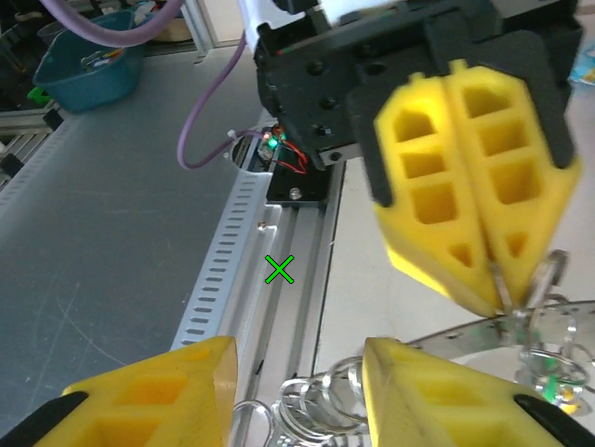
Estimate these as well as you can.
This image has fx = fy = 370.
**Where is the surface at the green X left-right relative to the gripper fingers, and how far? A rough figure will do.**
left 20mm

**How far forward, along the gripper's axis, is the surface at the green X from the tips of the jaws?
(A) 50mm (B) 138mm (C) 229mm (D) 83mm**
(C)

